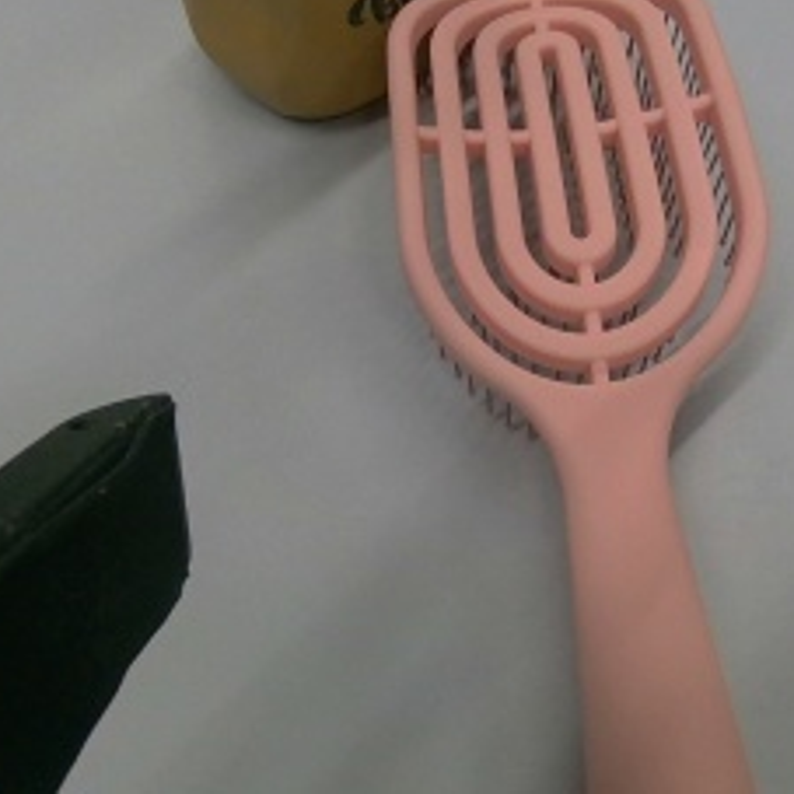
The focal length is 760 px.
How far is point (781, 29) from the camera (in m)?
0.214
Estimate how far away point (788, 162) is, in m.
0.196
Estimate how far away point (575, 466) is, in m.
0.142
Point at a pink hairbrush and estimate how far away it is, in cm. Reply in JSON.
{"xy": [585, 222], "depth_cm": 15.6}
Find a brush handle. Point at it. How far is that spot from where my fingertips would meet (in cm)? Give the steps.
Where the fingertips would meet: at (530, 424), depth ≈ 11.4 cm
Brush handle: at (662, 743), depth ≈ 11.7 cm
Ahead = object depth - fingertip depth = 11.7 - 11.4 = 0.3 cm
Right of the fingertips ≈ 2.1 cm
Down from the fingertips ≈ 5.0 cm
Total distance = √(ahead² + right² + down²) = √(0.3² + 2.1² + 5.0²) = 5.4 cm
